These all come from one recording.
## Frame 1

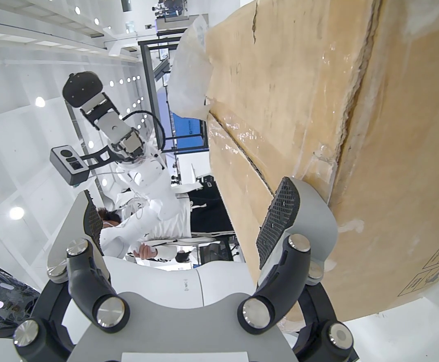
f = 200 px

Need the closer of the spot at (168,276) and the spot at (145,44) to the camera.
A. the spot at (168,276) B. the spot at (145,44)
A.

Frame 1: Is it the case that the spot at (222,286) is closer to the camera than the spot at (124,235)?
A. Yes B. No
A.

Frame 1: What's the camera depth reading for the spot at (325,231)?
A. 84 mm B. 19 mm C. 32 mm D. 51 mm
A.

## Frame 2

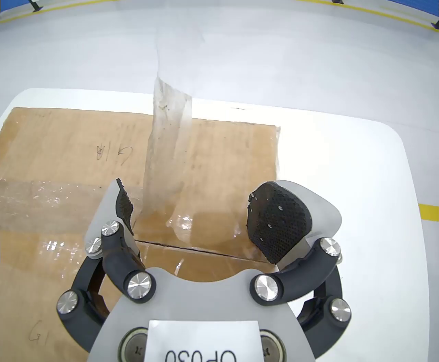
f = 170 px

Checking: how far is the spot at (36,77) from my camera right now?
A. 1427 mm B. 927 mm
A.

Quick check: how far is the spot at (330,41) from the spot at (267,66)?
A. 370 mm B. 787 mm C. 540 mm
B.

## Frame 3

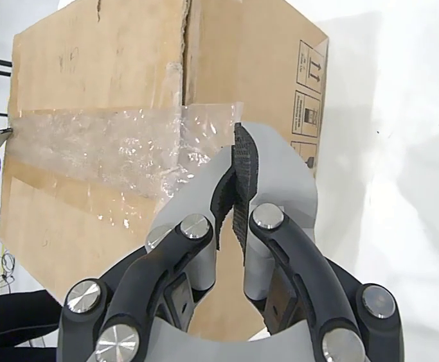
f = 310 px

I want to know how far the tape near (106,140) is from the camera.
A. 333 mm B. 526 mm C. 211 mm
C.

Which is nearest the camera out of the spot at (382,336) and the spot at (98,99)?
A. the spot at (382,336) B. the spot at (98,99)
A.

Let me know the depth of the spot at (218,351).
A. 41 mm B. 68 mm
B.

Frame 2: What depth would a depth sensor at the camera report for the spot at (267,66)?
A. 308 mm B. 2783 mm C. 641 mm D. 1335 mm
D.

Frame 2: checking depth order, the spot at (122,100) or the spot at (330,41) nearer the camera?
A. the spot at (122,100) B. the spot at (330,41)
A.

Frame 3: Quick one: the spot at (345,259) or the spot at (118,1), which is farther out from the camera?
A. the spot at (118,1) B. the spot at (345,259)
B.

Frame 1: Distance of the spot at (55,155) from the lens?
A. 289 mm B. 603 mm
A.

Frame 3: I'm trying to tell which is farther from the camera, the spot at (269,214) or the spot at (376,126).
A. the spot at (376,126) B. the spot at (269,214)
A.

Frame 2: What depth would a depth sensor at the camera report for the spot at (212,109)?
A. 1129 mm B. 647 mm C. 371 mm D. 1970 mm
C.

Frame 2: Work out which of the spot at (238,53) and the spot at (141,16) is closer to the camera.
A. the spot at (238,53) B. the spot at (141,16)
A.

